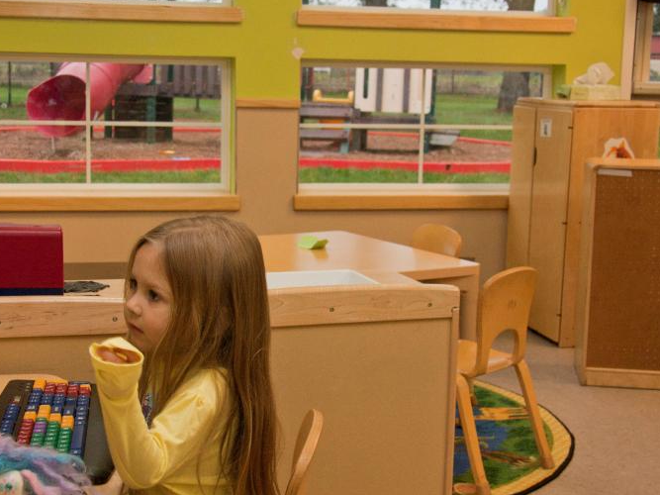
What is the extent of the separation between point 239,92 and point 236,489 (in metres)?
3.86

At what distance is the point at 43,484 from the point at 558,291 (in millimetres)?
4048

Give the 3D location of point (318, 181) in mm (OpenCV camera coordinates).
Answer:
(-67, -368, 5646)

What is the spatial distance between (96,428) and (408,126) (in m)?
4.23

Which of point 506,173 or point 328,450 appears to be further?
point 506,173

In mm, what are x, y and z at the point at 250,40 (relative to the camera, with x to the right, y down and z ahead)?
(-414, -1084, 5252)

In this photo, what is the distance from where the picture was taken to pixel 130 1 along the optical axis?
17.0 feet

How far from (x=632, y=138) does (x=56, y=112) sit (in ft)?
9.79

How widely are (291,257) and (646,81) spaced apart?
2.99 m

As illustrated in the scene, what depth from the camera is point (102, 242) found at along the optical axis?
17.1 feet

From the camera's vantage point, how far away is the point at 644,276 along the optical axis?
4457 millimetres

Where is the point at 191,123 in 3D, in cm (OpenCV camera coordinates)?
(-75, -67, 541)

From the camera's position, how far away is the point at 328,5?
5.46 meters

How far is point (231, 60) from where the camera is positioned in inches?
210

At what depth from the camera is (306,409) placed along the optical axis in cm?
244

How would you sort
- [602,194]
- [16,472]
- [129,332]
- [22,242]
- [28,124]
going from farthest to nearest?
[28,124] → [602,194] → [22,242] → [129,332] → [16,472]

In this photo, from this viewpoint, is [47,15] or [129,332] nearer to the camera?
[129,332]

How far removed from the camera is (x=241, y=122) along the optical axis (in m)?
5.28

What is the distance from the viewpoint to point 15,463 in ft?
4.54

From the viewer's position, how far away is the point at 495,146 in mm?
5934

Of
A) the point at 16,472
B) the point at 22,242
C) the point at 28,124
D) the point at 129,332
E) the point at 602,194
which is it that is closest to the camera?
the point at 16,472

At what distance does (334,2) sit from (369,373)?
11.2 ft
